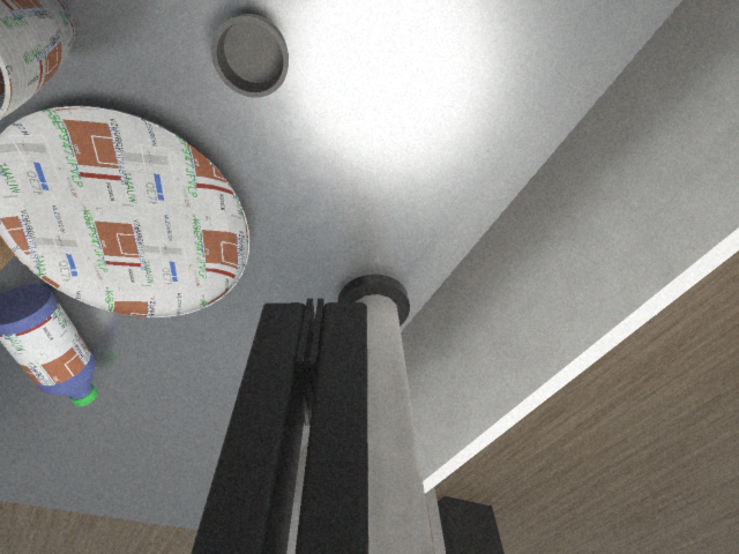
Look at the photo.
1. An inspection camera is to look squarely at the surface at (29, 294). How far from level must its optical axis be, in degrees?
0
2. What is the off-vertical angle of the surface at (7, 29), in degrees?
2
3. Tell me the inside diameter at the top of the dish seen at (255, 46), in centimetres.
5.2
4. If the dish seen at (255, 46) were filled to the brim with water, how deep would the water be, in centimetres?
2.0
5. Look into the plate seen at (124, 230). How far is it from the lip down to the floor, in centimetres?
1.6
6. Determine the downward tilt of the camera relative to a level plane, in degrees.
50
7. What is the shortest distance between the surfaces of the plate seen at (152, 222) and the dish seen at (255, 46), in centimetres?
6.9
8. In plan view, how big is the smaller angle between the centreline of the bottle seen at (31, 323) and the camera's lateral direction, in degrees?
88
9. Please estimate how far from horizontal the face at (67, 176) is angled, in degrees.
0
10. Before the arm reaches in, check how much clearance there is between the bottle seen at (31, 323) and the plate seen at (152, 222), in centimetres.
1.1
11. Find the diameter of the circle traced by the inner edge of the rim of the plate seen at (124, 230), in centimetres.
24.8
